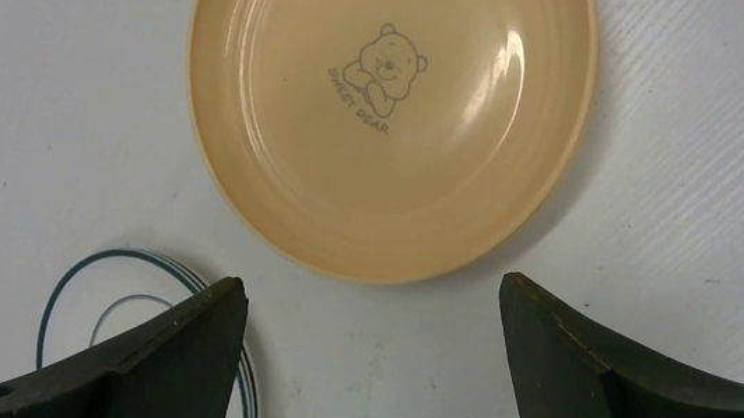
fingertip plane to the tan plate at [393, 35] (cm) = 15
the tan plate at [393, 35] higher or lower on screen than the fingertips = higher
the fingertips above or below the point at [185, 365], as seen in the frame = above
